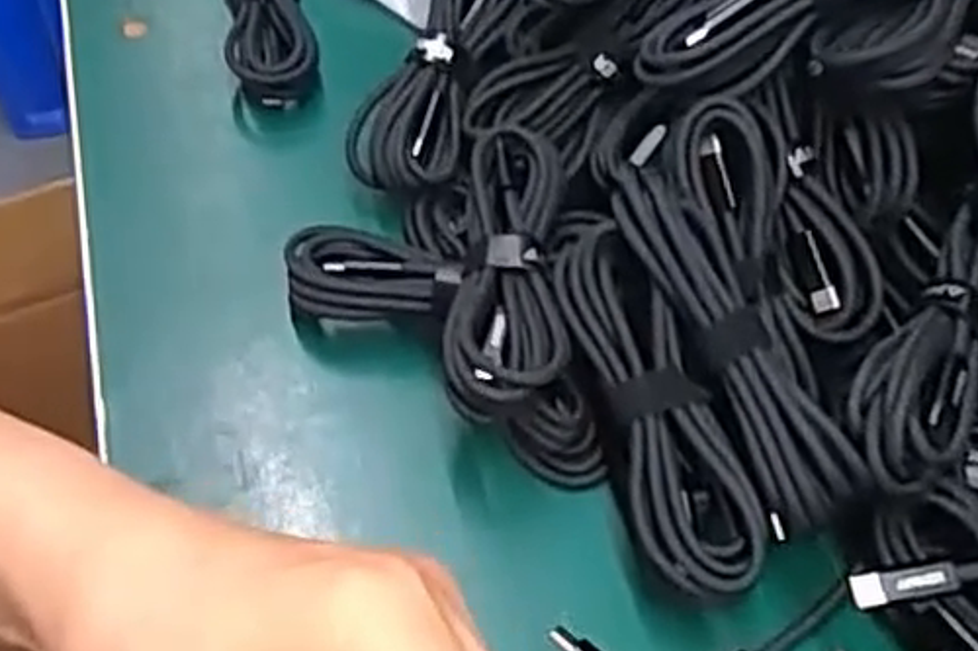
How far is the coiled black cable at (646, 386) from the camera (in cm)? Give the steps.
Endpoints: (559, 223), (730, 596)
True size ≈ 12.0 cm
Size in the image = √((730 − 559)² + (596 − 223)²) = 410 px
Focal length ≈ 1210 px
Depth = focal length × true size / size in the image = 1210 × 12.0 / 410 = 35.4 cm
